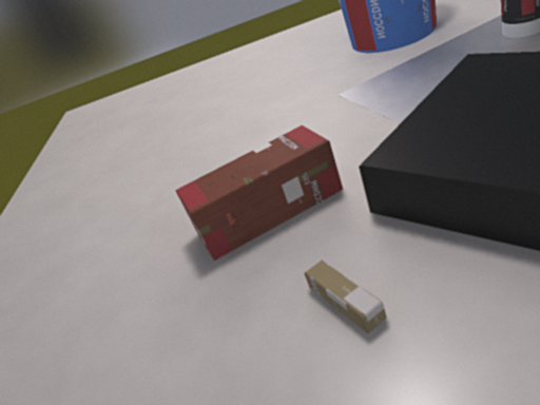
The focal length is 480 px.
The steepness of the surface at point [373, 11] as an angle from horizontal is 87°.
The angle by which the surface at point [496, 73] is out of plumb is 90°.
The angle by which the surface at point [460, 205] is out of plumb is 0°.
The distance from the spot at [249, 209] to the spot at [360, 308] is 12.9 centimeters.
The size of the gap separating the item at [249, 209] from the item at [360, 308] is 7.6 centimeters.
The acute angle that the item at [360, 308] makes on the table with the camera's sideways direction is 57°.
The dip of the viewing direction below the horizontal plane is 32°.
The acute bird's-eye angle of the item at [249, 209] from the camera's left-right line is 25°.
